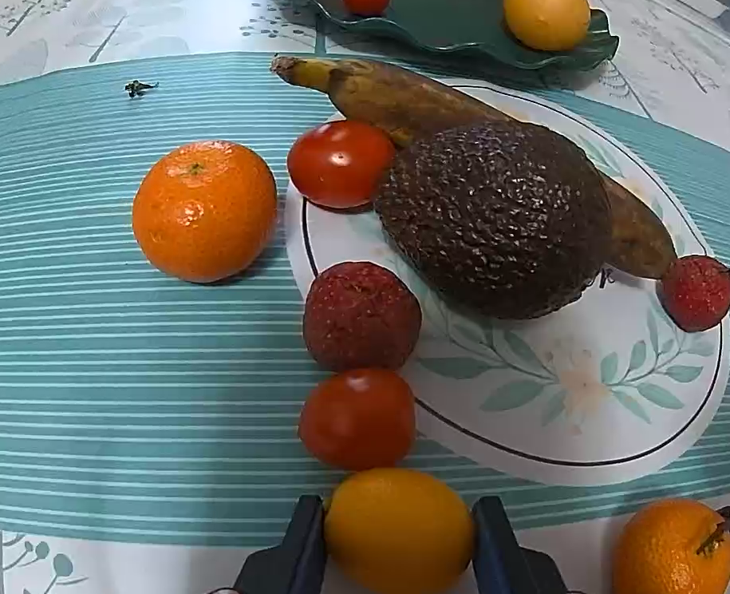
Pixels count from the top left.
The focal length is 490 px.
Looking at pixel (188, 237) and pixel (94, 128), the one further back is pixel (94, 128).
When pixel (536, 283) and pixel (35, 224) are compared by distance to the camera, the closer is pixel (536, 283).
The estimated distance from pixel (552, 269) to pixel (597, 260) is 0.019 meters.
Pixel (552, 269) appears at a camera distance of 0.128 meters.
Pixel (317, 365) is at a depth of 0.145 meters.
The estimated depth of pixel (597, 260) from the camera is 0.135 meters.
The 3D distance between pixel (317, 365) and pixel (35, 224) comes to 0.128 meters.
